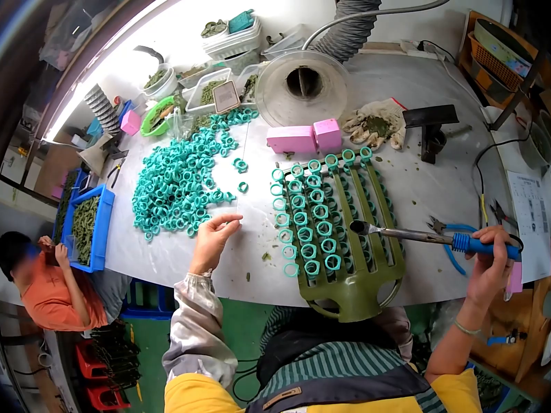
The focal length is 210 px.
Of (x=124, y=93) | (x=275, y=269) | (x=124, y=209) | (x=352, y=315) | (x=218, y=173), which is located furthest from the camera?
(x=124, y=93)

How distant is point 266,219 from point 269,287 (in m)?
0.155

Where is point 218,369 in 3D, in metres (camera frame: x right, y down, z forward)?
(-0.100, 0.278, 0.276)

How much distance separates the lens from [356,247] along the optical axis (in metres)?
0.363

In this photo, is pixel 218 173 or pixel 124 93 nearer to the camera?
pixel 218 173

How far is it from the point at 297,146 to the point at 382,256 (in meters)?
0.320

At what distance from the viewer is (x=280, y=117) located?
49.4 centimetres

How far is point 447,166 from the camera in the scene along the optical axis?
391mm

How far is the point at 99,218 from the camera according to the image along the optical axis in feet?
2.128

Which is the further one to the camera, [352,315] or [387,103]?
[387,103]

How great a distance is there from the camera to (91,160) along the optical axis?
73.1cm

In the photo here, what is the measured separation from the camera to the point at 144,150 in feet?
2.514

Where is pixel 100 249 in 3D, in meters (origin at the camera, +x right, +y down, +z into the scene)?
(-0.715, 0.162, 0.629)

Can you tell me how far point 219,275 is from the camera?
18.90 inches

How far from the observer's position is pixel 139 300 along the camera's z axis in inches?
54.64

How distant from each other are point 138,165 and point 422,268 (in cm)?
102.7

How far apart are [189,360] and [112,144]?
3.320 feet

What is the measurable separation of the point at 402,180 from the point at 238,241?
16.13 inches

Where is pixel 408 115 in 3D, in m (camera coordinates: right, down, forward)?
(0.313, -0.219, 0.396)

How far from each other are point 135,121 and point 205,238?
887 mm

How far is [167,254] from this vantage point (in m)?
0.546

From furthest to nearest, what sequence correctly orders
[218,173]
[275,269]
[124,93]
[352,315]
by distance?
[124,93] → [218,173] → [275,269] → [352,315]

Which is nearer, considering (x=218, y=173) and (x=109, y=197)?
(x=218, y=173)
